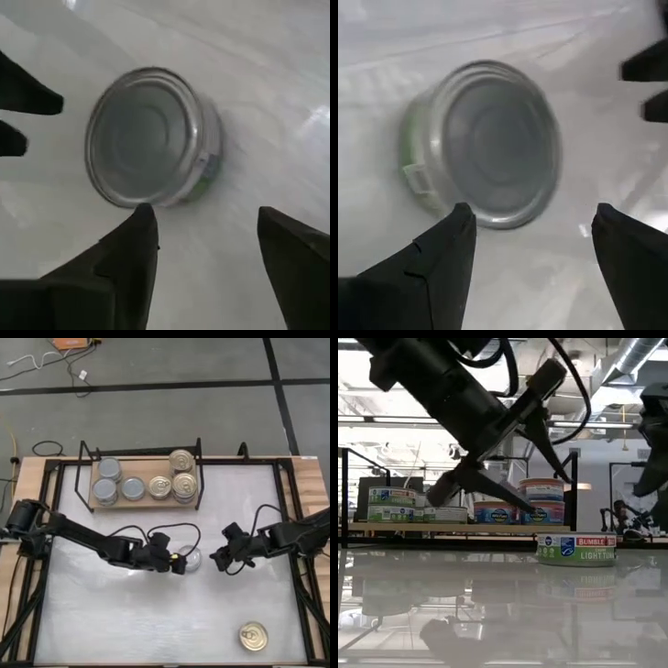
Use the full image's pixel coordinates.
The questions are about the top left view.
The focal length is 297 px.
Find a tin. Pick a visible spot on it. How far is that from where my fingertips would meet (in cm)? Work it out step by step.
Where the fingertips would meet: at (209, 216), depth ≈ 10.9 cm
Tin: at (151, 135), depth ≈ 16.3 cm
Ahead = object depth − fingertip depth = 16.3 − 10.9 = 5.4 cm
Right of the fingertips ≈ -2.7 cm
Down from the fingertips ≈ -3.5 cm
Straight-line distance = √(ahead² + right² + down²) = √(5.4² + (-2.7)² + (-3.5)²) = 7.0 cm
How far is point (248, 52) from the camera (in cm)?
17.9
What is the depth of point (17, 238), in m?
0.25
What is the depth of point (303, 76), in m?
0.16
